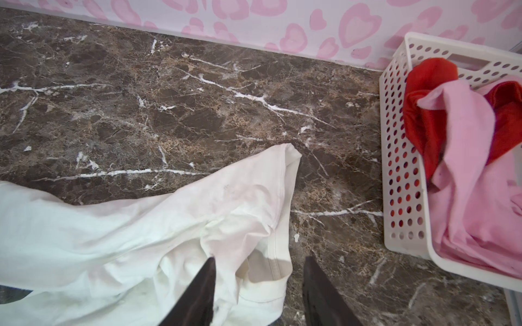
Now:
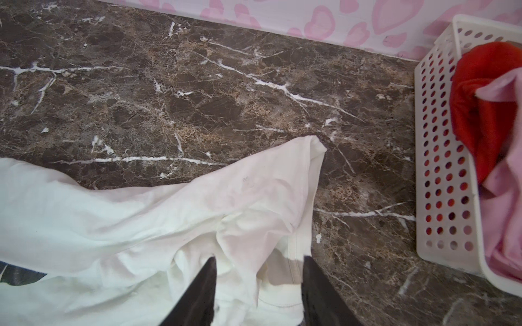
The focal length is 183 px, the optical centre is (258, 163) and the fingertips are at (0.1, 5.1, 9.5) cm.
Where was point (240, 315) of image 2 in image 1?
[223, 313]
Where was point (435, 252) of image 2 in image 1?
[398, 243]
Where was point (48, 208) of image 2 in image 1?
[32, 226]
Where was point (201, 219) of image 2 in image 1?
[185, 226]
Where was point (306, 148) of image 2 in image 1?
[281, 155]
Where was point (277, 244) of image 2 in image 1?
[257, 245]
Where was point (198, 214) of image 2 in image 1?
[182, 222]
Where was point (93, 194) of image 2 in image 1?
[79, 209]
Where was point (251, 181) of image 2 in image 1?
[231, 188]
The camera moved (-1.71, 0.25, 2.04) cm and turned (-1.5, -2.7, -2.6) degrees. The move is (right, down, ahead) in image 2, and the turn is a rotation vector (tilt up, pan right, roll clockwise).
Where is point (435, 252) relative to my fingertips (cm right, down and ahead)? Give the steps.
In image 1: (398, 243)
Lens distortion: small
With the camera's turn undone = (398, 243) rotated by (1.5, 2.7, 2.6) degrees = (407, 247)
Parallax in x = 407 − 435 = -28 px
Pixels from centre = 407 − 258 = 149 px
Depth = (focal length × move right − pixels from centre × move ahead) ÷ parallax = (183 × (-1.71) − 149 × 2.04) ÷ (-28) = (-312.93 − 303.96) ÷ (-28) = -616.89 ÷ (-28) = 22.0 cm
Right of the camera ≈ 21.4 cm
Down from the camera ≈ 10.0 cm
Offset = (right, down, depth) − fingertips = (21.4, 10.0, 22.0) − (0.1, 5.1, 9.5) = (21.3, 4.9, 12.5) cm
If I closed now, would that point be between the fingertips? no
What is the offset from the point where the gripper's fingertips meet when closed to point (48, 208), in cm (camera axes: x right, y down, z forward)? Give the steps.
In image 1: (32, 226)
Lens distortion: small
With the camera's turn undone = (32, 226) rotated by (1.5, 2.7, 2.6) degrees = (52, 208)
Parallax in x = 52 − 48 = 4 px, too small to triangulate
Estimated depth ≈ 20.4 cm
Right of the camera ≈ -23.6 cm
Down from the camera ≈ 4.7 cm
Offset = (right, down, depth) − fingertips = (-23.6, 4.7, 20.4) − (0.1, 5.1, 9.5) = (-23.7, -0.4, 10.9) cm
If I closed now, would that point be between the fingertips? no
